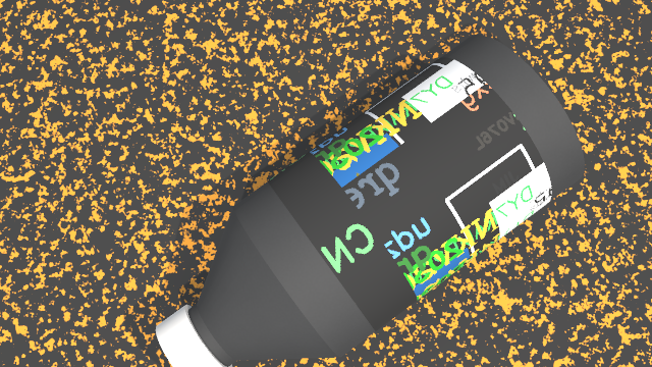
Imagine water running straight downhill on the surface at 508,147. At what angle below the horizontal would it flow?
13°
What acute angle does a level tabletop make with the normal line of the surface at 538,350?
90°
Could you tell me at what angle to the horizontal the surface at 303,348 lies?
59°
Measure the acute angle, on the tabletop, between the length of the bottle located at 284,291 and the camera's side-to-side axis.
36°
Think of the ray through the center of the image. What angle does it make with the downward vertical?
7°
